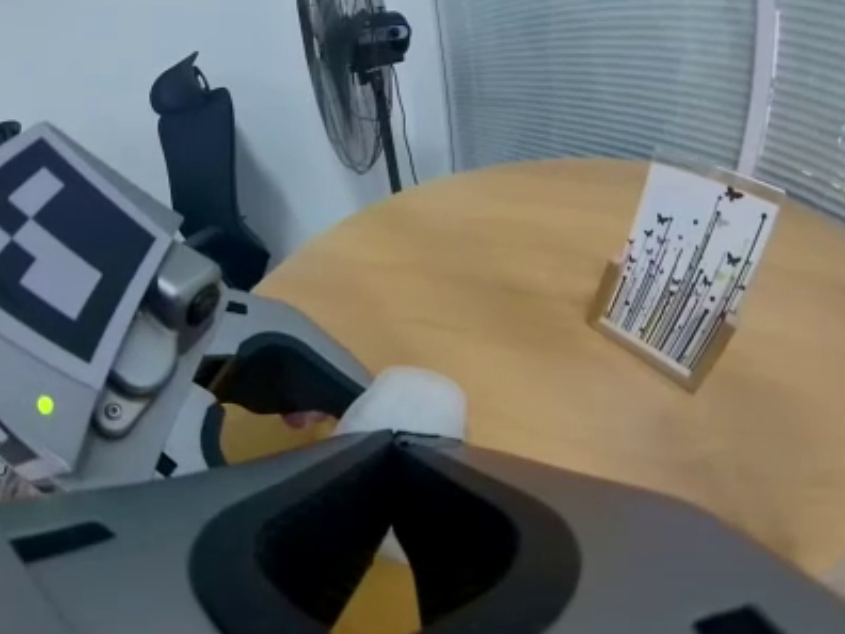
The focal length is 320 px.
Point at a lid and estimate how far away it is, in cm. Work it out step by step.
Location: (410, 406)
Edge pixels: (357, 398), (465, 405)
Apparent span = sqrt((465 - 357)^2 + (405 - 398)^2) = 108 px
Physical span: about 5.1 cm
Distance from the camera = focal length * physical span / apparent span = 320 * 5.1 / 108 = 15.1 cm
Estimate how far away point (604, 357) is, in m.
0.22
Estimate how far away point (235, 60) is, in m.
1.10
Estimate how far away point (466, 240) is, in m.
0.39
